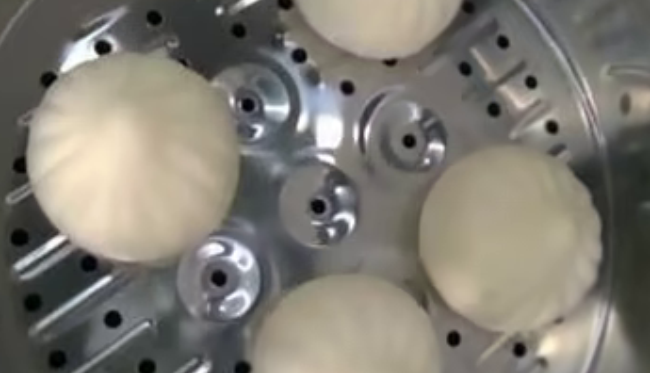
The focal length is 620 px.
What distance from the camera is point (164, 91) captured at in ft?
0.707

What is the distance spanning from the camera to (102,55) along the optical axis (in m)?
0.251

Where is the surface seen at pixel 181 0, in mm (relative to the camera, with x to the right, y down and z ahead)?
(-60, -77, 264)

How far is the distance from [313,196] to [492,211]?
7.2 centimetres

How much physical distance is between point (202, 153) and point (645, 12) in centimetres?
18.2

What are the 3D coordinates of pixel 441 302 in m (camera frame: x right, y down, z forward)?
(0.050, 0.050, 0.264)

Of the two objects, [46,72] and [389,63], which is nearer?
[46,72]

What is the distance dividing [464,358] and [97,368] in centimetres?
15.1

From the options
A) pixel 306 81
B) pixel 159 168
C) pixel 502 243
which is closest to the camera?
pixel 159 168

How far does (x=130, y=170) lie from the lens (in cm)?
20.6

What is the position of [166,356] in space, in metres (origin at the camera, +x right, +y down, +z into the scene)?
(-0.061, 0.066, 0.232)

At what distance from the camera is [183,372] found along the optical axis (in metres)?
0.233

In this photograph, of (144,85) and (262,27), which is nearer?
(144,85)

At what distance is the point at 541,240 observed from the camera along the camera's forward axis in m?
0.232

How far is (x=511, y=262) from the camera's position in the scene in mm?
233

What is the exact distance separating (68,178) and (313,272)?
0.102m

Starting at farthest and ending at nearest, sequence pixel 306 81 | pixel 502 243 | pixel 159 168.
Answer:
pixel 306 81 > pixel 502 243 > pixel 159 168

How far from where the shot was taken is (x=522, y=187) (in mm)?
239

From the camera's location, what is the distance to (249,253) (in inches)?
9.78

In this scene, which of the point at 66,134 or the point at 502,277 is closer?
the point at 66,134

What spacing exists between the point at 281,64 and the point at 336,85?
2.5cm

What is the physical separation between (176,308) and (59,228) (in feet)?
0.173

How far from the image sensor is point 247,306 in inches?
9.59
